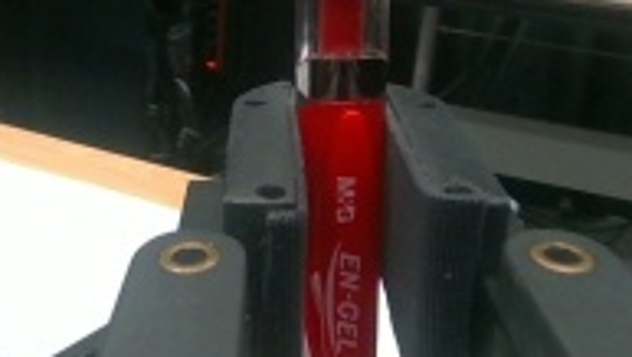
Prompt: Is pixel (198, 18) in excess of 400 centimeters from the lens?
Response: no

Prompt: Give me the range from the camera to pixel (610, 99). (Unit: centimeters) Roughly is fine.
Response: The camera is 201 centimeters from pixel (610, 99).

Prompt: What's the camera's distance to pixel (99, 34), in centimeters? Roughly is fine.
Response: Approximately 151 centimeters.

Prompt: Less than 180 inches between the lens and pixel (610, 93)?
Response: yes

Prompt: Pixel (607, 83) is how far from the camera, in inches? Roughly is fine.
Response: That's 79 inches.

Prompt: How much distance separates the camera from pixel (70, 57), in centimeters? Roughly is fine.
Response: Looks like 149 centimeters.

